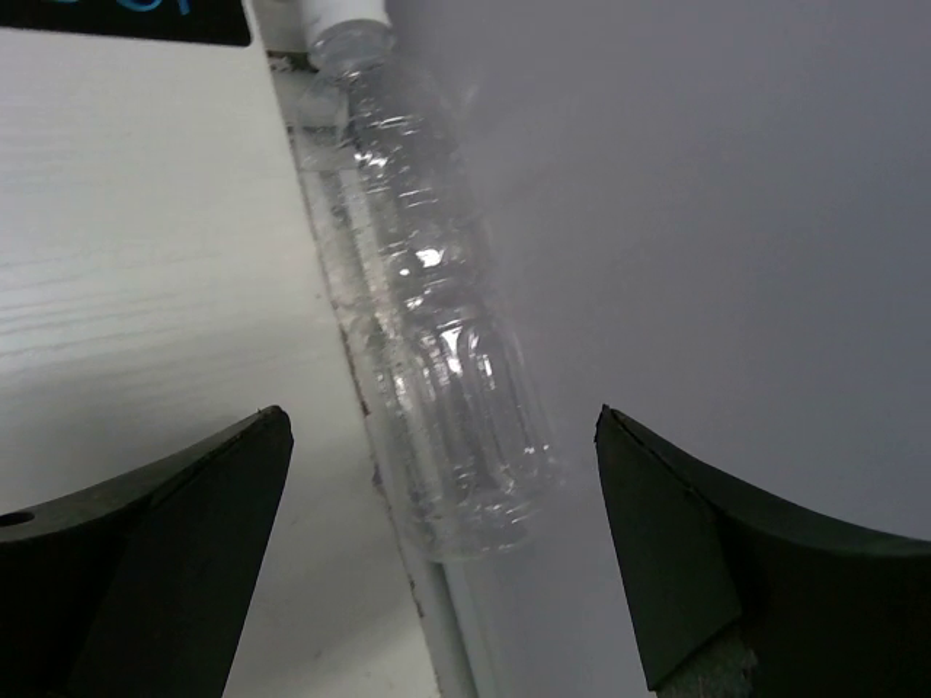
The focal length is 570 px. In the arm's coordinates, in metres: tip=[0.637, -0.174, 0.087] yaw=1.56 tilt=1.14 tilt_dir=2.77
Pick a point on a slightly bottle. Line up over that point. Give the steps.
Slightly bottle: pixel (457, 425)
Going straight down, the gripper lands at: (337, 423)
Gap right in the picture ~ 0.048 m
Gap up in the picture ~ 0.000 m
Picture right, in the arm's axes = (cos(yaw), sin(yaw)) = (cos(1.56), sin(1.56)) = (0.011, 1.000)
Picture up, in the arm's axes = (-sin(yaw), cos(yaw)) = (-1.000, 0.011)
Move = gap right * picture right + gap up * picture up = 0.048 * (0.011, 1.000) + 0.000 * (-1.000, 0.011) = (0.001, 0.048) m
Goal = tip + move = (0.637, -0.174) + (0.001, 0.048) = (0.638, -0.126) m
Length of the move = sqrt(0.001**2 + 0.048**2) = 0.048 m
Lined up already (within 0.02 m)? 0.048 >= 0.02, so no
